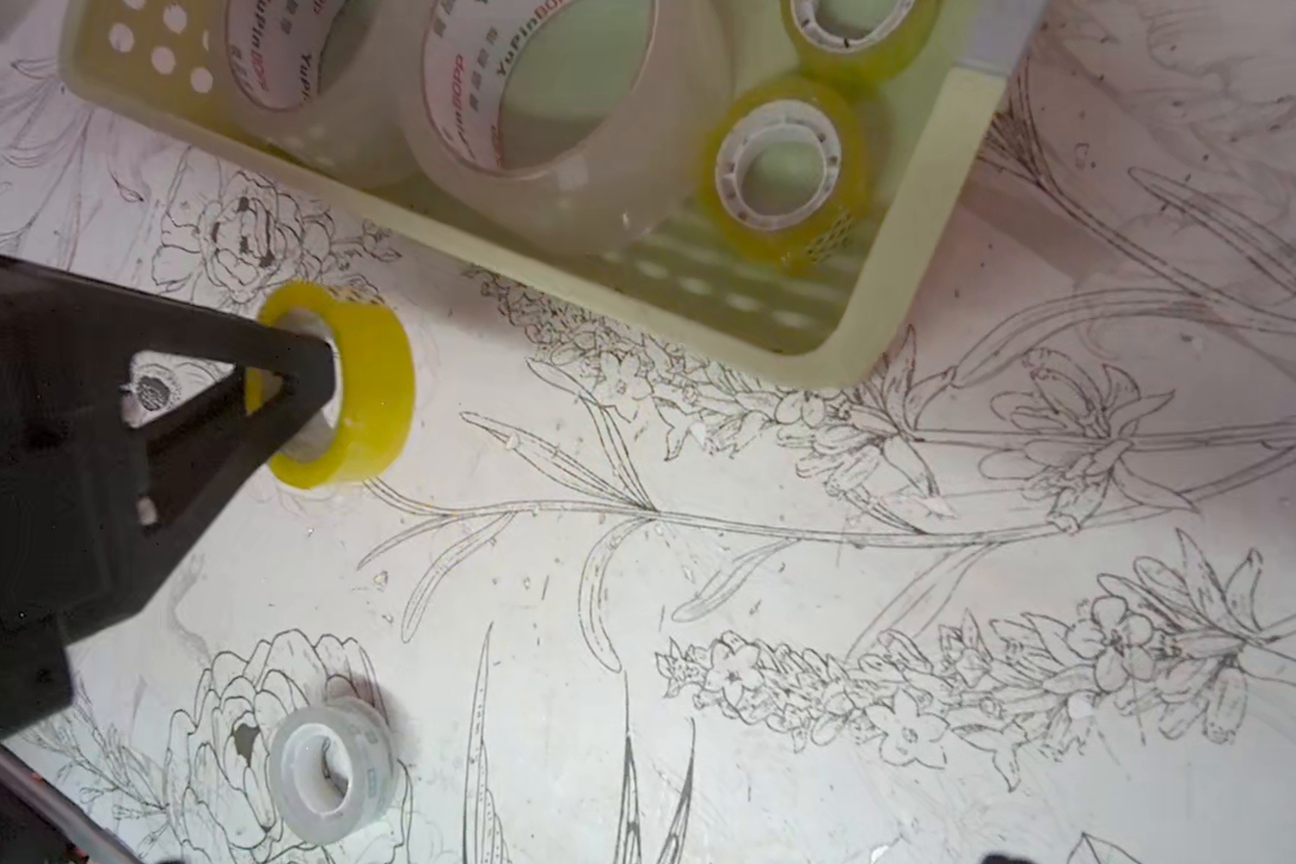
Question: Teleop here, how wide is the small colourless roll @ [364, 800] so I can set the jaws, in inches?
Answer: 2

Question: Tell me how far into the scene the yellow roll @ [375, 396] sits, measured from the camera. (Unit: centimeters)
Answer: 21

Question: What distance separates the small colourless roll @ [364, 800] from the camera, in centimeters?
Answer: 29

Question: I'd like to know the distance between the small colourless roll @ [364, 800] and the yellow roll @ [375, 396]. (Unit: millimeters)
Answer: 155

